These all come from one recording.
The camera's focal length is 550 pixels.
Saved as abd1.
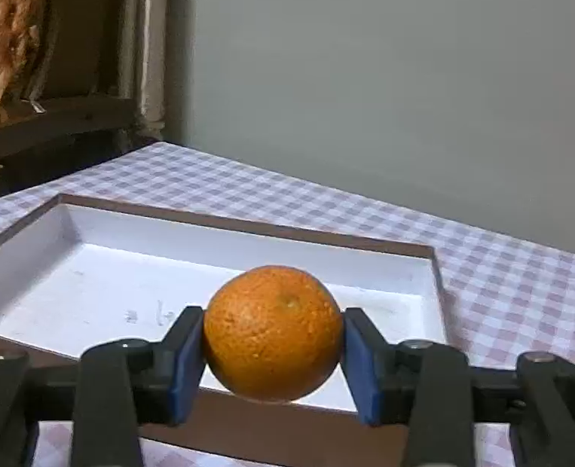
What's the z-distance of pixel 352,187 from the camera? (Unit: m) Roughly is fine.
0.73 m

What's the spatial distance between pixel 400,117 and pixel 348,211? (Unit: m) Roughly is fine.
0.14 m

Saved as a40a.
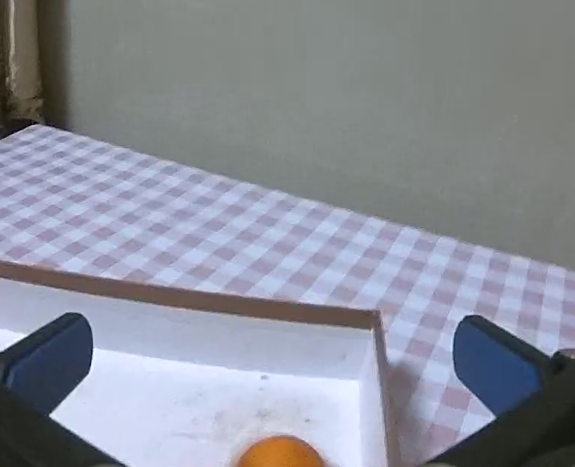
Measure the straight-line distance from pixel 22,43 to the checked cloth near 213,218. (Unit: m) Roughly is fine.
0.36 m

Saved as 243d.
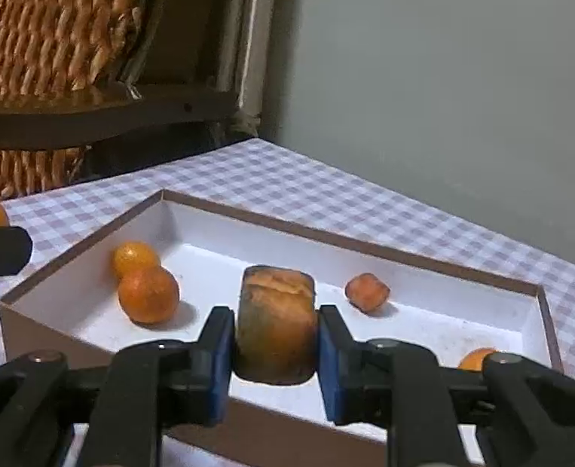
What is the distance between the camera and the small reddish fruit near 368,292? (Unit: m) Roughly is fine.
0.42 m

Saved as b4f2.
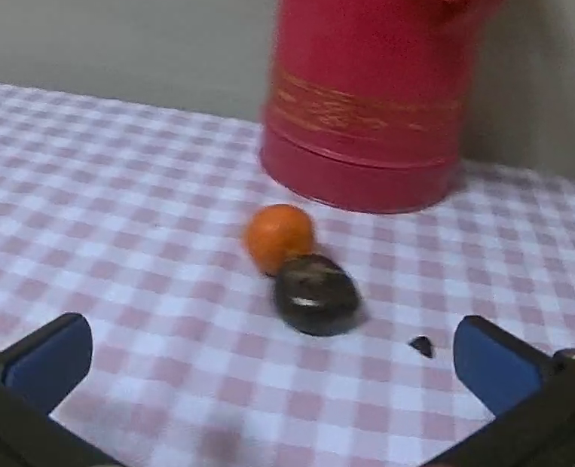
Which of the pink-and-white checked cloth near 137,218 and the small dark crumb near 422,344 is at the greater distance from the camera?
the pink-and-white checked cloth

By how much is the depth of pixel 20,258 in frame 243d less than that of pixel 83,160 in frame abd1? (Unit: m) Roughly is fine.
0.56 m

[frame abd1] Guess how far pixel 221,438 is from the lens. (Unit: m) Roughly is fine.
0.28 m

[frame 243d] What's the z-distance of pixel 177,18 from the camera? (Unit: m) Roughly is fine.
0.72 m

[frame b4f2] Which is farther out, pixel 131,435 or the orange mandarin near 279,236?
the orange mandarin near 279,236

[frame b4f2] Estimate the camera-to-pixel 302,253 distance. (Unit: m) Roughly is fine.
0.29 m

